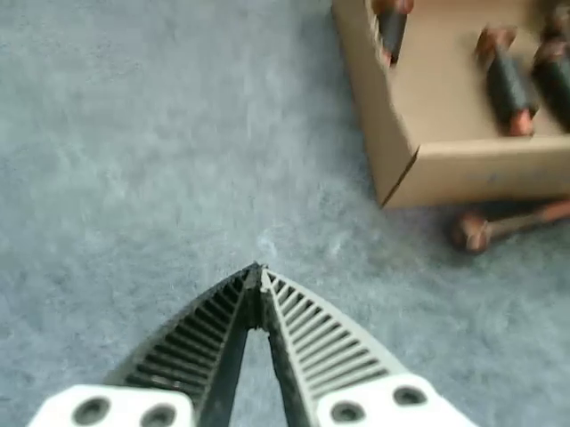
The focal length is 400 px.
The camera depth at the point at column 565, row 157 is 6.6 inches.
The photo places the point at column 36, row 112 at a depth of 8.5 inches.
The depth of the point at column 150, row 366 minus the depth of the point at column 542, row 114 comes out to -5.6 inches.
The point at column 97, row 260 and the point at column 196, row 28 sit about 5.9 inches from each other.
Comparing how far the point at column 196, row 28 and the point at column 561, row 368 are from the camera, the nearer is the point at column 561, row 368.
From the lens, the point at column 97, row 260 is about 7.3 inches away.
